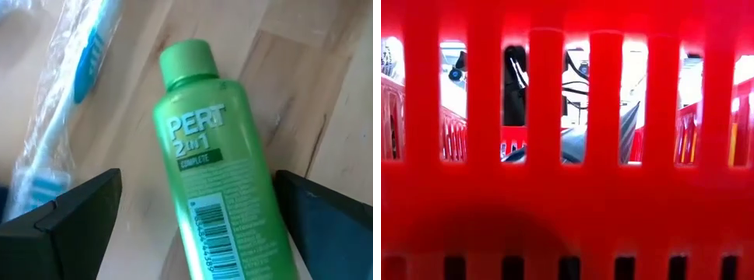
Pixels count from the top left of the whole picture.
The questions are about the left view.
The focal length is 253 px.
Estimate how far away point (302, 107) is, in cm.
10.1
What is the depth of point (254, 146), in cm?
8.8
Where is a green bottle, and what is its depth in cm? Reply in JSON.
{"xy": [217, 179], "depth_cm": 8.6}
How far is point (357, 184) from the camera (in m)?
0.096
